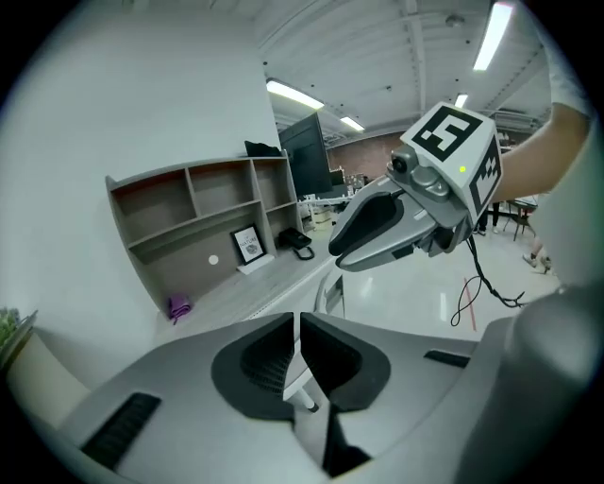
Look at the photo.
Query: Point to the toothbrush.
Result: not in view
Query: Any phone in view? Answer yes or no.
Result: yes
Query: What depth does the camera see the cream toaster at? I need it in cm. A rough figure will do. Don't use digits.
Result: not in this picture
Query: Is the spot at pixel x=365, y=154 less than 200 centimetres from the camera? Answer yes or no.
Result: no
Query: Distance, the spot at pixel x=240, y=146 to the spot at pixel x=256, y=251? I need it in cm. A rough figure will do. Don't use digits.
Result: sixty-two centimetres
